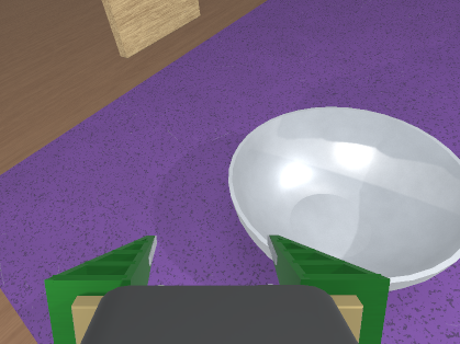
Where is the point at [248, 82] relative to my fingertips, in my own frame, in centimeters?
6 cm right, 7 cm up, 35 cm forward.
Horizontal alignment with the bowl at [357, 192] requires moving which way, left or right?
Right.
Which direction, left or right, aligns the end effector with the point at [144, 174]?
Left.
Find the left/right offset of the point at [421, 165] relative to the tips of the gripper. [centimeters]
17 cm right.
